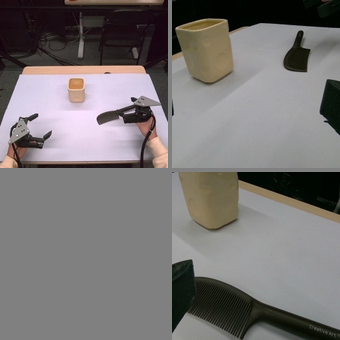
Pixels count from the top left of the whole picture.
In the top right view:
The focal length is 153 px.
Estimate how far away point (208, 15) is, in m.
1.278
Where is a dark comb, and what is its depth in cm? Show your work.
Position in the image: (297, 55)
Edges: (289, 49), (309, 52)
Size in the image = sqrt((309 - 289)^2 + (52 - 49)^2) = 20 px
Physical size: about 4.8 cm
Depth = focal length * physical size / size in the image = 153 * 4.8 / 20 = 36.7 cm
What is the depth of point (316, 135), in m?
0.190
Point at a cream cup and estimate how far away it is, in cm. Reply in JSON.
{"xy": [206, 49], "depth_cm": 27.2}
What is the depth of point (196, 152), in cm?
18.8
